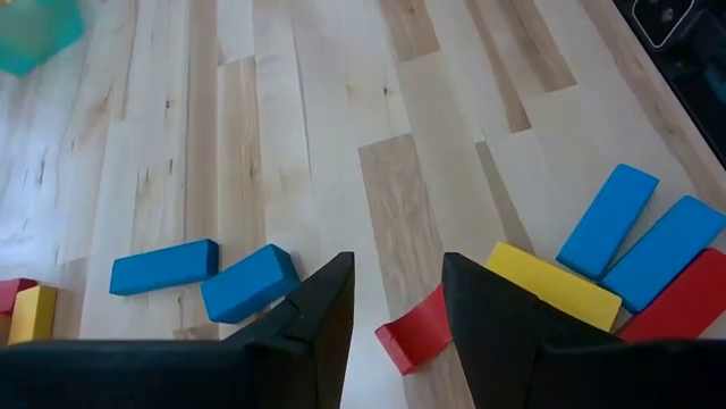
- Pixel (433,292) is how far from the camera?
a) 24cm
b) 12cm
- a
- Which lies at a shorter distance from the camera: pixel (551,272) or pixel (495,86)?
a) pixel (495,86)
b) pixel (551,272)
- b
- How do pixel (489,44) and pixel (635,73) compare, which is closer to the camera?
a) pixel (635,73)
b) pixel (489,44)
- a
- Quick one: depth of pixel (425,135)?
a) 83cm
b) 17cm
c) 49cm
d) 29cm
- d
- Tell me how far into the scene pixel (222,233) sits, measured from the camera.
a) 47cm
b) 20cm
c) 71cm
d) 31cm
- d
- If I drew a straight line from pixel (433,292) to pixel (425,135), how long would it be?
a) 8cm
b) 13cm
- b
